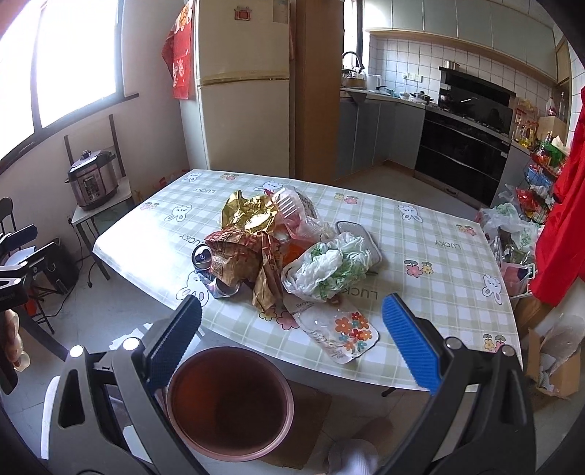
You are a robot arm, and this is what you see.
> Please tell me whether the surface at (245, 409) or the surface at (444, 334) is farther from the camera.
surface at (245, 409)
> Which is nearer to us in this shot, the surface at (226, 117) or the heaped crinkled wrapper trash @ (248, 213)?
heaped crinkled wrapper trash @ (248, 213)
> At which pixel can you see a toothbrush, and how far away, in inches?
Not visible.
